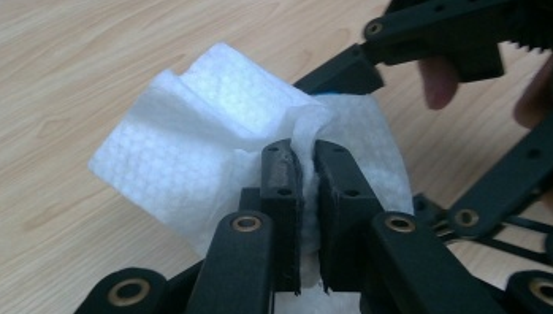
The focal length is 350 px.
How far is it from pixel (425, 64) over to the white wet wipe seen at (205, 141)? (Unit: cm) 10 cm.
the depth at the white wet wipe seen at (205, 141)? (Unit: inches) 4 in.
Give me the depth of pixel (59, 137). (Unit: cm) 21 cm.
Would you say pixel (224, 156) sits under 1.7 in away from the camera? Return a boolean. False
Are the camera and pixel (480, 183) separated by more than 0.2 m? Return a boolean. False
